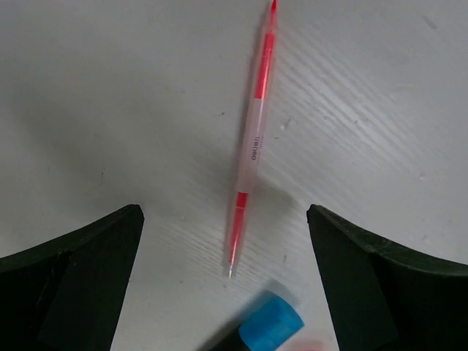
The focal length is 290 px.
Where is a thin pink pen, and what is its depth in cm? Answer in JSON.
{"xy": [252, 140], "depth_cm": 15.1}
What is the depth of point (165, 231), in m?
0.160
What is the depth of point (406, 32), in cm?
14.3
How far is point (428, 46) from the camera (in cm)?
14.6
